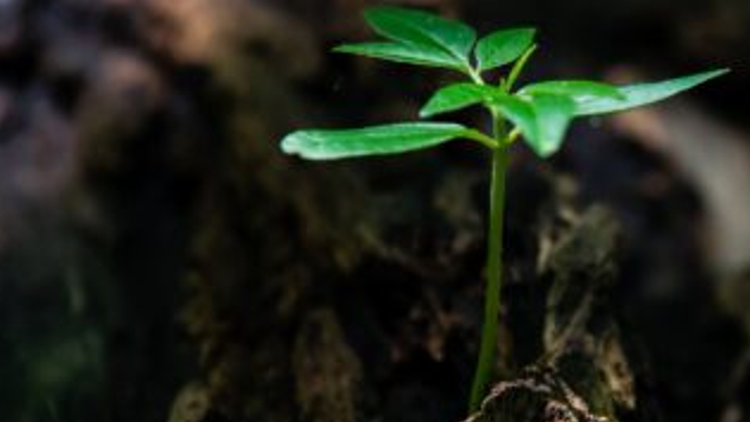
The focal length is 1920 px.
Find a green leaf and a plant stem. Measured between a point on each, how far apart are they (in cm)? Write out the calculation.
Green leaf: at (372, 139), depth ≈ 33.6 cm
Plant stem: at (491, 263), depth ≈ 36.2 cm
Offset in the image plane ≈ 3.0 cm
Depth offset = 36.2 − 33.6 = 2.6 cm
Total distance = √(offset in the image plane² + depth offset²) = √(3.0² + 2.6²) = 4.0 cm
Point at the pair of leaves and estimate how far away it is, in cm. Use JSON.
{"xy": [520, 108], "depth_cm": 32.1}
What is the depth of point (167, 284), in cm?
46.5
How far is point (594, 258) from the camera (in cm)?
43.4
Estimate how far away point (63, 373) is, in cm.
44.0
